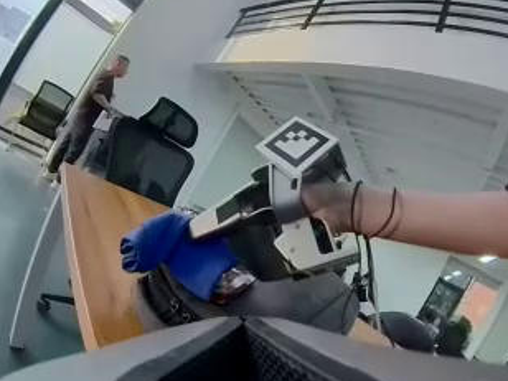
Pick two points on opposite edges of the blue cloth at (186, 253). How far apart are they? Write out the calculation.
Physical span ≈ 11.9 cm
Endpoints: (129, 232), (228, 269)
Span in the image = √((228 − 129)² + (269 − 232)²) = 106 px
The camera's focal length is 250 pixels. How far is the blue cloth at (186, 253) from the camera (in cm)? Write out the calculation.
Distance = focal length × physical span / span in the image = 250 × 11.9 / 106 = 28.1 cm
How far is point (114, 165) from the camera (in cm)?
109.7
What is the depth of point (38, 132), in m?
2.73
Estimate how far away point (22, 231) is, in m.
1.43
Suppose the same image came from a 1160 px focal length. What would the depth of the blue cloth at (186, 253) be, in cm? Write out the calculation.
Distance = focal length × physical span / span in the image = 1160 × 11.9 / 106 = 130.2 cm
